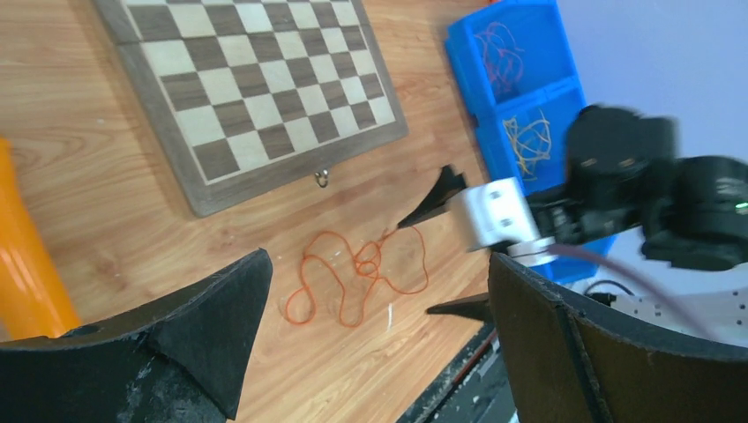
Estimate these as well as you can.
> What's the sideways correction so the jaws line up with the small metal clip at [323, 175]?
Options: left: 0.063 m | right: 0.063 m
left: 0.063 m
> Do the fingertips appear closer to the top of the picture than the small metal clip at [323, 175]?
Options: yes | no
no
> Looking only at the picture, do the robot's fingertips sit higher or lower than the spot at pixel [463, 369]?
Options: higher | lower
higher
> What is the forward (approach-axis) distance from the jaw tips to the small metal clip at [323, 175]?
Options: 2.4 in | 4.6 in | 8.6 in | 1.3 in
8.6 in
